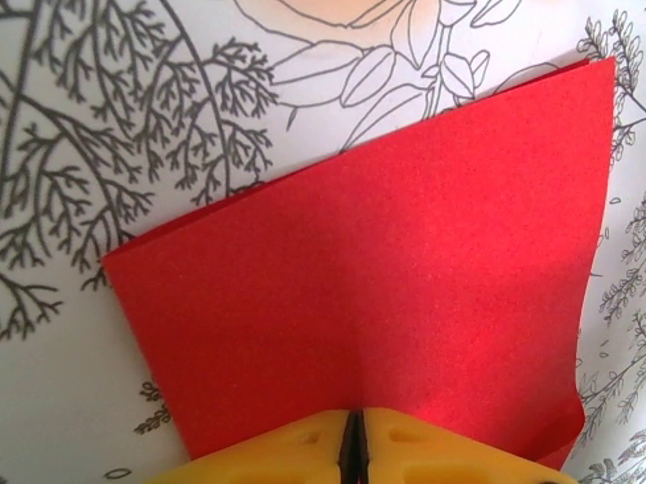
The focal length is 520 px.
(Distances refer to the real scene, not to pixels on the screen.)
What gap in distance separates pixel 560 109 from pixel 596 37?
0.02 metres

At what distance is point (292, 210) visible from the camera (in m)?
0.07

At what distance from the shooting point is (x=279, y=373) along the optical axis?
0.08 meters

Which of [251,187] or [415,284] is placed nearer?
[251,187]

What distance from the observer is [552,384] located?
0.13 m

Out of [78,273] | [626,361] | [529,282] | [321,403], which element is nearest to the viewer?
[78,273]

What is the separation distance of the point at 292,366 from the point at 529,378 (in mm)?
68

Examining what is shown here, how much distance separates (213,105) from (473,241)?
54mm

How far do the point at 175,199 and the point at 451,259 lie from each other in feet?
0.17

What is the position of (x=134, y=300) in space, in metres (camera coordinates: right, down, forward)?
(-0.023, 0.007, 0.064)

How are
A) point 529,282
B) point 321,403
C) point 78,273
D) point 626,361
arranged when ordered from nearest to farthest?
point 78,273 < point 321,403 < point 529,282 < point 626,361

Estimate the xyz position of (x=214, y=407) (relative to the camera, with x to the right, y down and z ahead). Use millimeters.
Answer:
(-16, 24, 75)

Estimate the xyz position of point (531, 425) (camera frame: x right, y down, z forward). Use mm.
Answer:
(53, 47, 129)

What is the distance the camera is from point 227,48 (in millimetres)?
61

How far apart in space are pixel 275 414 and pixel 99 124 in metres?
0.05

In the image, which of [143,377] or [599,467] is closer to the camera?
[143,377]

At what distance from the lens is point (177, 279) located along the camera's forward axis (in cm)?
6.6

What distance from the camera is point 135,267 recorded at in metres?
0.06

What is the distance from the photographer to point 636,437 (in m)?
0.18

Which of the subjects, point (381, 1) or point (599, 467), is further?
point (599, 467)

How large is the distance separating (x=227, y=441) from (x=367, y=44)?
0.201ft

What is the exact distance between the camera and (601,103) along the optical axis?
0.334ft

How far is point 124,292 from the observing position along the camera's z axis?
2.47 inches
